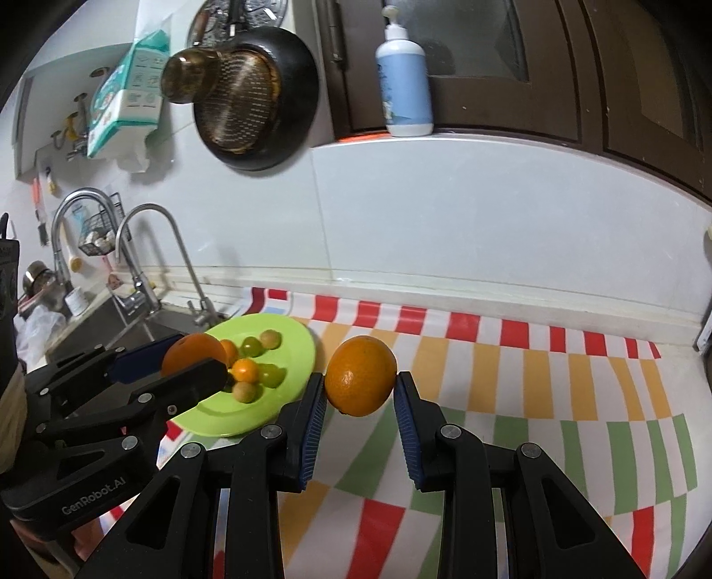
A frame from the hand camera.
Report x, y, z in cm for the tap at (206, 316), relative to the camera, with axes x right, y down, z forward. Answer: (-27.6, 1.7, 43.9)
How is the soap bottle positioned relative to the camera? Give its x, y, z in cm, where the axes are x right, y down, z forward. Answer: (6.3, -25.0, 24.5)
